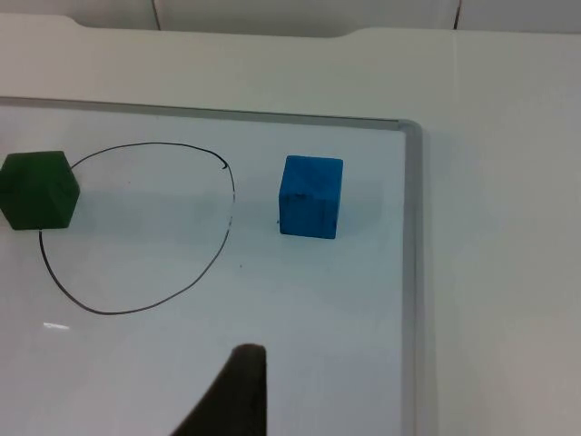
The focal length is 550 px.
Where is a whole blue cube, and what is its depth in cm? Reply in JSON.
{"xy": [310, 196], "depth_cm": 44.1}
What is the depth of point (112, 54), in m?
0.692
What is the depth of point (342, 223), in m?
0.488
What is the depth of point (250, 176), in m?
0.532
